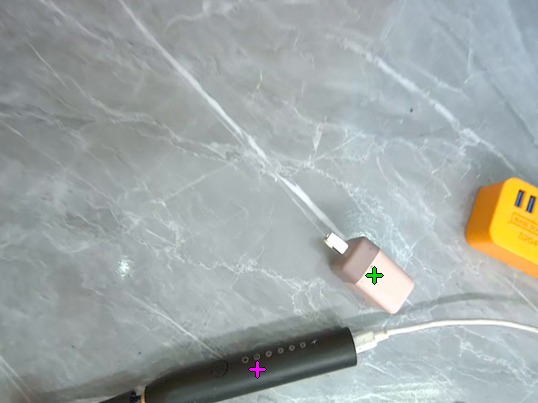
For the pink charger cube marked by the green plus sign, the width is 28mm.
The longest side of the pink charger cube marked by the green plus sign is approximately 69mm.
